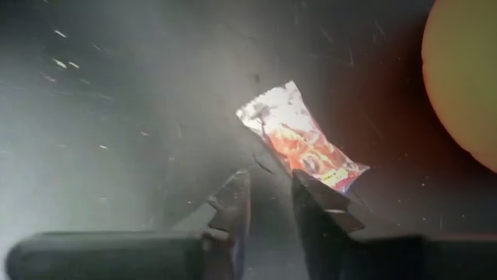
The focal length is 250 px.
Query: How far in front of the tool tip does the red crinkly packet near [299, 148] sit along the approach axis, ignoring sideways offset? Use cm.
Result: Something like 4.5 cm.
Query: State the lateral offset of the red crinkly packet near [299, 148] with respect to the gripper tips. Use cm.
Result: Looks like 2.0 cm to the right.
